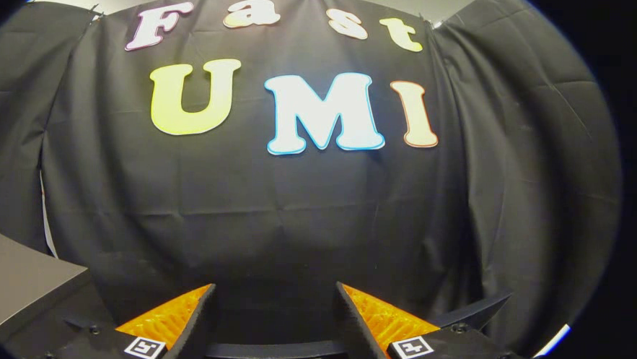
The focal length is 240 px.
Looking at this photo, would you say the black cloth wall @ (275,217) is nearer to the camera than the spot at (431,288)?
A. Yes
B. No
A. Yes
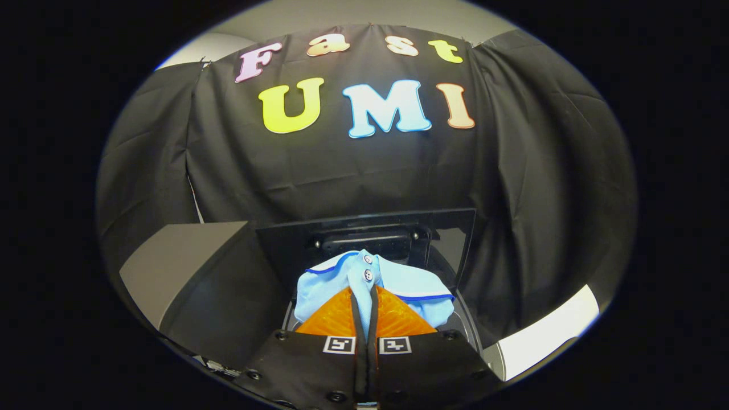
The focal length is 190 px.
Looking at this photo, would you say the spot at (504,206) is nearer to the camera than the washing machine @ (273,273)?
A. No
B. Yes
A. No
